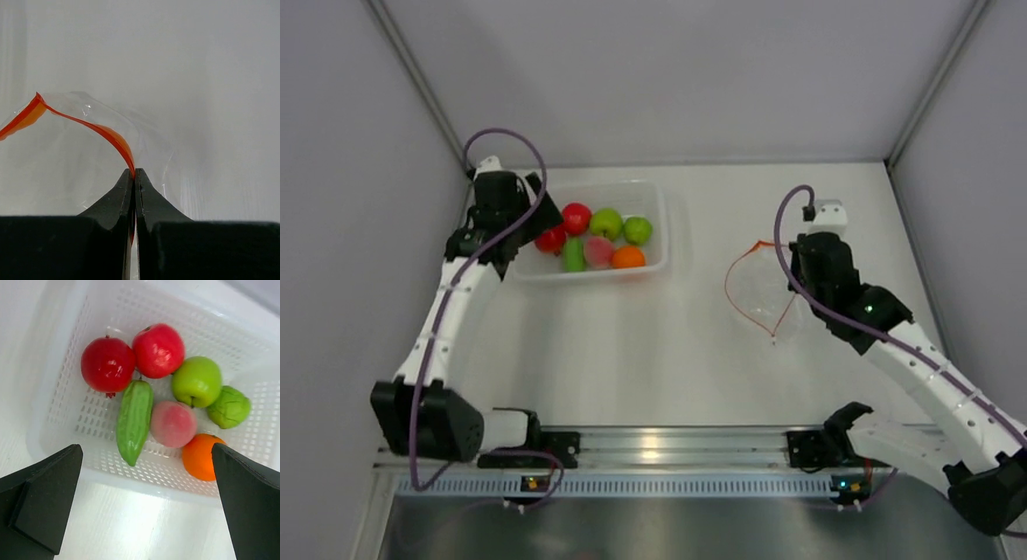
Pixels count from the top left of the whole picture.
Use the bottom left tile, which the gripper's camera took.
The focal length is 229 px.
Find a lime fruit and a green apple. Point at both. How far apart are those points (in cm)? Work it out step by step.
Lime fruit: pixel (229, 406), depth ≈ 35.8 cm
Green apple: pixel (196, 381), depth ≈ 32.9 cm
Gap in the image plane ≈ 6.8 cm
Depth gap = 35.8 - 32.9 = 2.9 cm
Straight-line distance = √(gap in the image plane² + depth gap²) = √(6.8² + 2.9²) = 7.4 cm
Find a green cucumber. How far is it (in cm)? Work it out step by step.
Location: (134, 420)
Edge pixels: (124, 460), (143, 381)
Apparent size = √((143 - 124)² + (460 - 381)²) = 81 px
Real size ≈ 11.9 cm
Depth = focal length × real size / apparent size = 229 × 11.9 / 81 = 33.6 cm
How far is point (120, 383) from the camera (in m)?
0.31
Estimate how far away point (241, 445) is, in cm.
39.2
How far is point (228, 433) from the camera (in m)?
0.42
